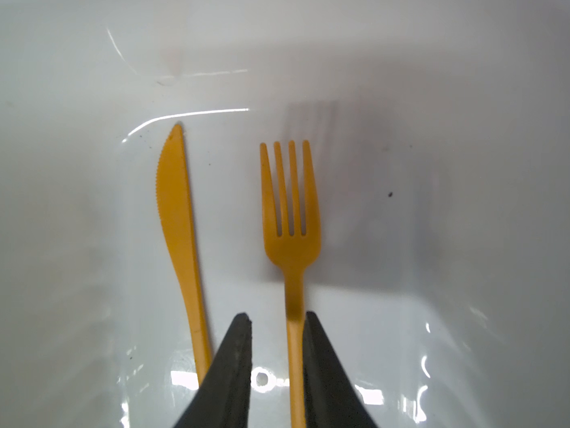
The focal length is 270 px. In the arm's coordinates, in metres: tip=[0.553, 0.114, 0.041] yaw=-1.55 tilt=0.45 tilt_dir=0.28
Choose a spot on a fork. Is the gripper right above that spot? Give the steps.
Fork: at (292, 249)
Going straight down, the gripper lands at: (278, 305)
Gap right in the image: about 0.006 m
Gap up in the image: about 0.024 m
Image right, in the arm's axes = (cos(yaw), sin(yaw)) = (cos(-1.55), sin(-1.55)) = (0.021, -1.000)
Image up, in the arm's axes = (-sin(yaw), cos(yaw)) = (1.000, 0.021)
Move = gap right * image right + gap up * image up = 0.006 * (0.021, -1.000) + 0.024 * (1.000, 0.021) = (0.024, -0.005) m
Goal = tip + move = (0.553, 0.114) + (0.024, -0.005) = (0.577, 0.109) m
Distance to move = sqrt(0.024^2 + (-0.005)^2) = 0.025 m
Lined up (within 0.02 m)? 0.025 >= 0.02, so no
